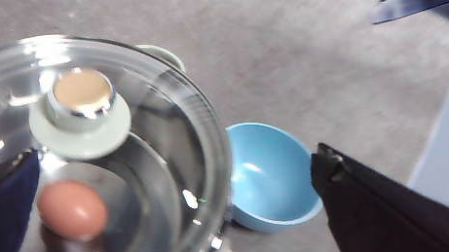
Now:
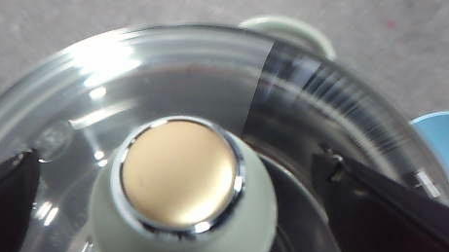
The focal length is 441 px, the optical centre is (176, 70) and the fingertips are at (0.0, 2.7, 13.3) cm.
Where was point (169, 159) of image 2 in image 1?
[79, 87]
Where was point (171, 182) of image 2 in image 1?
[79, 96]
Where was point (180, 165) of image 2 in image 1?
[84, 90]
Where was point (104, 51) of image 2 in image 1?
[44, 47]
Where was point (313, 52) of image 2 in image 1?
[169, 64]
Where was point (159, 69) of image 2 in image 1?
[80, 65]
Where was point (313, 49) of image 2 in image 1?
[171, 64]
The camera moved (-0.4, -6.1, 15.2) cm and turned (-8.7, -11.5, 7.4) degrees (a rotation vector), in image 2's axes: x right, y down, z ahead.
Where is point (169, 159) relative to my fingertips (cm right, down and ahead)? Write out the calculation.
Same point in image 1: (79, 87)
Lens distortion: small
Without the rotation = (79, 87) rotated by (8.7, 11.5, -7.4) degrees = (167, 27)
Disparity in y = 27 - 159 = -132 px
Pixels from centre = 27 - 70 = -43 px
Depth = (focal length * move down - pixels from centre * move ahead) / disparity = (441 * (-6.1) - (-43) * 15.2) / (-132) = (-2690.1 - (-653.6)) / (-132) = -2036.5 / (-132) = 15.4 cm
Right of the camera = (x - centre x) * depth / focal length = (169 - 176) * 15.4 / 441 = -0.2 cm
Down from the camera = (y - centre y) * depth / focal length = (159 - 70) * 15.4 / 441 = 3.1 cm
Offset = (right, down, depth) - fingertips = (-0.2, 3.1, 15.4) - (0.0, 2.7, 13.3) = (-0.2, 0.4, 2.1) cm
Would the fingertips close on that exact spot? no
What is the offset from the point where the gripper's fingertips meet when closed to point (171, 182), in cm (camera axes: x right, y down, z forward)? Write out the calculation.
Same point in image 1: (79, 96)
Lens distortion: small
Without the rotation = (79, 96) rotated by (8.7, 11.5, -7.4) degrees = (169, 35)
Disparity in y = 35 - 182 = -147 px
Pixels from centre = 35 - 70 = -35 px
Depth = (focal length * move down - pixels from centre * move ahead) / disparity = (441 * (-6.1) - (-35) * 15.2) / (-147) = (-2690.1 - (-532)) / (-147) = -2158.1 / (-147) = 14.7 cm
Right of the camera = (x - centre x) * depth / focal length = (171 - 176) * 14.7 / 441 = -0.2 cm
Down from the camera = (y - centre y) * depth / focal length = (182 - 70) * 14.7 / 441 = 3.7 cm
Offset = (right, down, depth) - fingertips = (-0.2, 3.7, 14.7) - (0.0, 2.7, 13.3) = (-0.2, 1.0, 1.4) cm
Would the fingertips close on that exact spot? maybe
